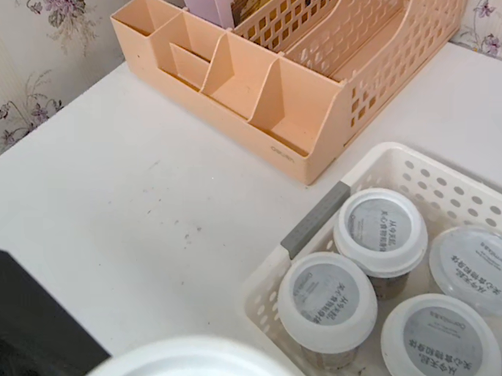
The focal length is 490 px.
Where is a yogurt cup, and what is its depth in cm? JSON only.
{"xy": [327, 308], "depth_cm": 36.8}
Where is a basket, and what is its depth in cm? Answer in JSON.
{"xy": [289, 79], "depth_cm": 54.6}
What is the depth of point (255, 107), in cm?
54.6
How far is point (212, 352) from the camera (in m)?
0.100
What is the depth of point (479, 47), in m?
0.646
